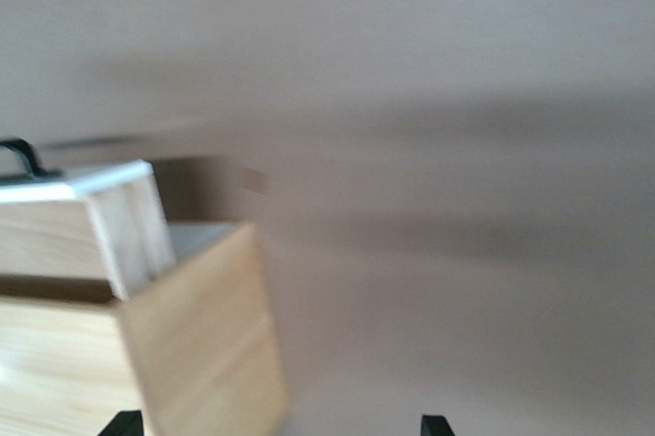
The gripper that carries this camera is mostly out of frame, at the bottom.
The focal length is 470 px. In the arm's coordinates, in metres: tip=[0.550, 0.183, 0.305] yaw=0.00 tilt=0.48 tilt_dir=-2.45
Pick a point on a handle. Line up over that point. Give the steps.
Handle: at (32, 168)
Spot straight below the gripper: (424, 192)
Offset right in the picture ≈ -0.286 m
Offset up in the picture ≈ 0.034 m
Picture right, in the arm's axes = (cos(yaw), sin(yaw)) = (cos(0.00), sin(0.00)) = (1.000, 0.000)
Picture up, in the arm's axes = (-sin(yaw), cos(yaw)) = (0.000, 1.000)
Move = offset right × picture right + offset up × picture up = -0.286 × (1.000, 0.000) + 0.034 × (0.000, 1.000) = (-0.286, 0.034) m
New position = tip + move = (0.550, 0.183) + (-0.286, 0.034) = (0.264, 0.217) m
Distance to move = √((-0.286)² + 0.034²) = 0.288 m
Lined up to begin with (within 0.02 m)? 0.288 ≥ 0.02, so no
